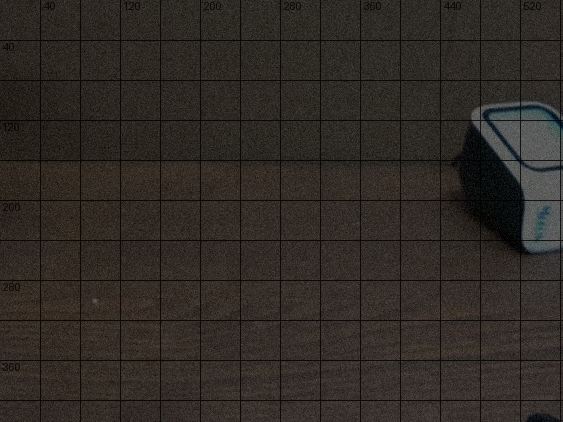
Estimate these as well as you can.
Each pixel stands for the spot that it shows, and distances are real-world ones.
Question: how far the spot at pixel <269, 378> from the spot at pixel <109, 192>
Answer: 11.9 inches

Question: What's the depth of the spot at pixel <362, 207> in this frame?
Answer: 21.1 inches

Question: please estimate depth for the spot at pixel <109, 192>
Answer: 21.8 inches

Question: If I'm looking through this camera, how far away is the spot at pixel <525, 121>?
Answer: 19.8 inches

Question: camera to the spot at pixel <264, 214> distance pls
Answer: 20.5 inches

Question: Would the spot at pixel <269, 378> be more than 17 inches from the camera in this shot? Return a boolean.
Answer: false

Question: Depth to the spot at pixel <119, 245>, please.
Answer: 18.2 inches

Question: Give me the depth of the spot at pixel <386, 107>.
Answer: 23.9 inches

